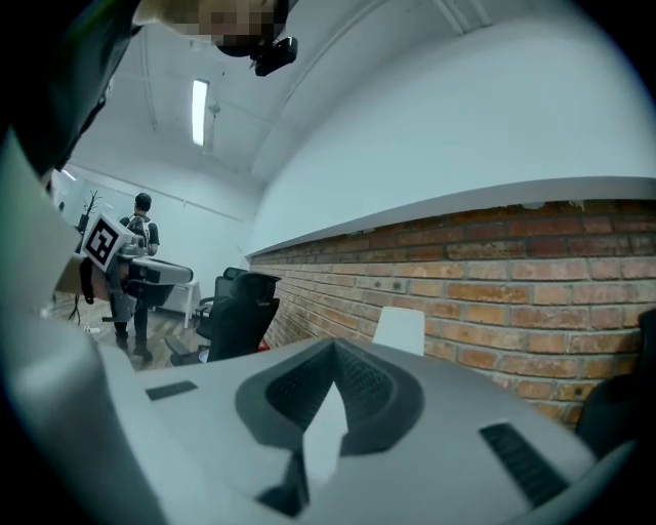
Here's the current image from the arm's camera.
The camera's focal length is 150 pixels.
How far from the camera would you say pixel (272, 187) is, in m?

Close to 2.373 m.

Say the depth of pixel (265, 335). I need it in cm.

Looks like 135.7 cm.

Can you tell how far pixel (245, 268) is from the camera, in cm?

Roughly 286.8 cm from the viewpoint.

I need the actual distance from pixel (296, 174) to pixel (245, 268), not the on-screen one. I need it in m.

About 2.248 m, straight-line.

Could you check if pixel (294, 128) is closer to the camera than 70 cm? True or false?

false

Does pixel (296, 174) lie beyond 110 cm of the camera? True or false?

true

